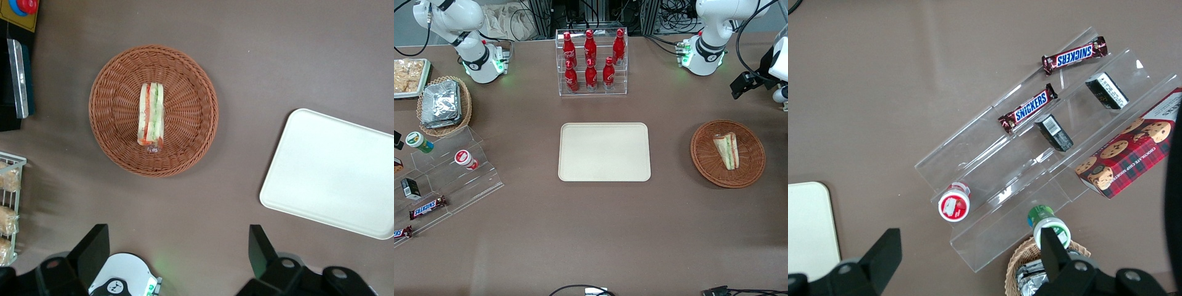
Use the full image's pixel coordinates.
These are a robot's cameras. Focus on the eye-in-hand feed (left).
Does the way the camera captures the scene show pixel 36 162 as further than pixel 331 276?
Yes

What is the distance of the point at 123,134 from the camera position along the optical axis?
0.59 meters

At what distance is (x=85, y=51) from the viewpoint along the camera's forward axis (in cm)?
56.6

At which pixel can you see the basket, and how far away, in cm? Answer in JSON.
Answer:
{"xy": [197, 144], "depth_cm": 56.9}

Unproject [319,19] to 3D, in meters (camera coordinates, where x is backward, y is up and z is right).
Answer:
(-0.529, 0.293, 0.270)

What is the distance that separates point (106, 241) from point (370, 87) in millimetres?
651

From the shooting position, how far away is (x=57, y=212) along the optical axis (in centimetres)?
66.5

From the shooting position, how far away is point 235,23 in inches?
21.18

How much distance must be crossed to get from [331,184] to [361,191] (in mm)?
81

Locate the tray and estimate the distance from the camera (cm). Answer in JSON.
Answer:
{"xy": [332, 176], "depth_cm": 60.5}

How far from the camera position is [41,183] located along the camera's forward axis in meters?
0.65

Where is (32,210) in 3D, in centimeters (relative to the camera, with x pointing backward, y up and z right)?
(-66.7, -16.7, -46.8)

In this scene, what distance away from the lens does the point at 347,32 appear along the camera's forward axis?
53.3 cm

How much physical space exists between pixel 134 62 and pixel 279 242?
59.6cm

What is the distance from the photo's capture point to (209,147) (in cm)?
60.5

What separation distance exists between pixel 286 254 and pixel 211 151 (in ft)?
1.19

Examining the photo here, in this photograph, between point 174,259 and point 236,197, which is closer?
point 236,197

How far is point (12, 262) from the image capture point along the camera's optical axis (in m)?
0.70

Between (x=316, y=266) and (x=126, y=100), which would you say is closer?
(x=126, y=100)

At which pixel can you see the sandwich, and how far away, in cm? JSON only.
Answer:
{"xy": [152, 115], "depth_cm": 49.7}
